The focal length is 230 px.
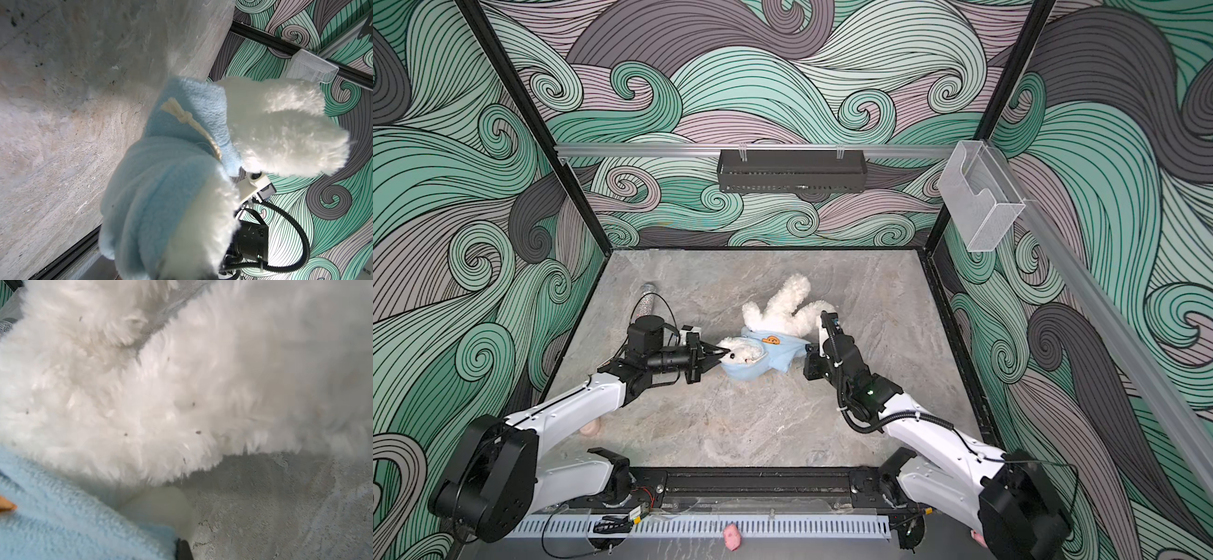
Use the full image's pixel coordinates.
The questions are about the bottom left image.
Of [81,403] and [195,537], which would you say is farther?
[195,537]

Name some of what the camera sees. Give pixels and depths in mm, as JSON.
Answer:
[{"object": "light blue hoodie", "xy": [15, 539], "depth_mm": 92}]

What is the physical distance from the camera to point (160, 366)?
3.29 inches

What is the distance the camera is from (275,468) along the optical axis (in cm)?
23.3

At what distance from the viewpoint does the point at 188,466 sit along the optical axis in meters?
0.094

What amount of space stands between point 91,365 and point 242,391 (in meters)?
0.065

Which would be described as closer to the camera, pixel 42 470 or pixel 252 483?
pixel 42 470

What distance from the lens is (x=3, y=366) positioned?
98 mm

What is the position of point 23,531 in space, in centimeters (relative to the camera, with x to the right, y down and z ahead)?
(-6.8, 4.4, 9.2)

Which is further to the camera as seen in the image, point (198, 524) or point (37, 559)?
point (198, 524)

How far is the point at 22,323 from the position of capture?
100 mm

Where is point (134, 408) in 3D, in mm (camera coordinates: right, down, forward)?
(-21, -5, 93)

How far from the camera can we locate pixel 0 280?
63.6 cm

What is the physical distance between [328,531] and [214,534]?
0.312 feet

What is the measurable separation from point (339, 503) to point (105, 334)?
8.84 inches

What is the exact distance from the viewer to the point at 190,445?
0.089 meters

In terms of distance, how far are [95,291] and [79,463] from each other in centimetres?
6.7

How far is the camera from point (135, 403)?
9.2 centimetres
